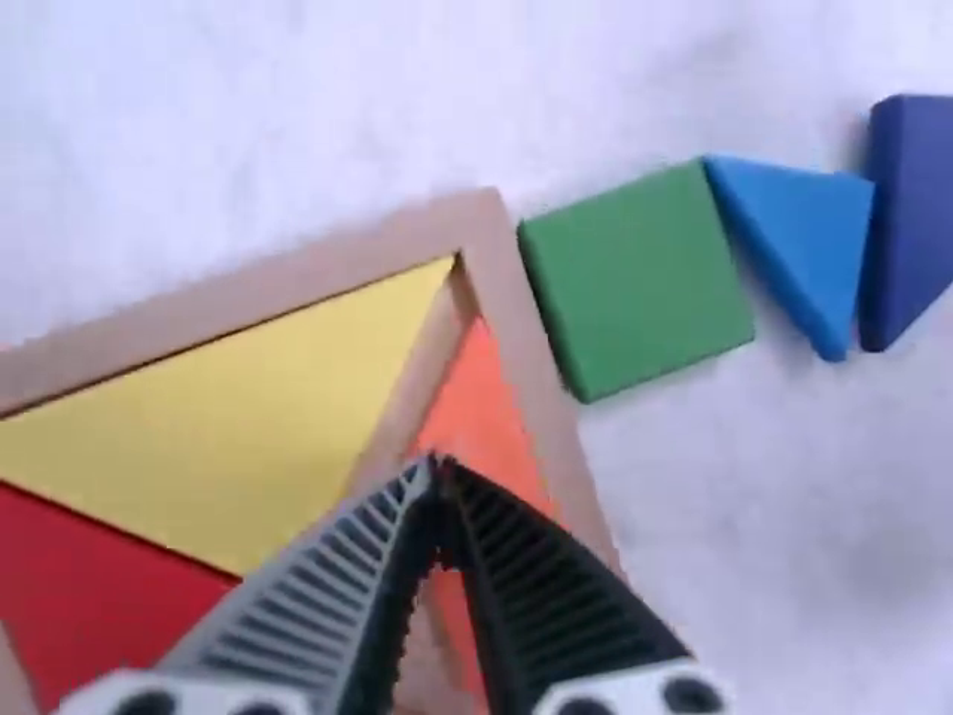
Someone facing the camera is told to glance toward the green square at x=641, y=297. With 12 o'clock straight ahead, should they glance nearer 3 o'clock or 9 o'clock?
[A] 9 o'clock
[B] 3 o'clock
A
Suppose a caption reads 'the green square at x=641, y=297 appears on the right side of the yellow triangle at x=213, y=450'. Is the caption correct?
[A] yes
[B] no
A
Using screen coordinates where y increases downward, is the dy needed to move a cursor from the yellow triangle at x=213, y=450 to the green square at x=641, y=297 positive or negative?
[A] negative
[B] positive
A
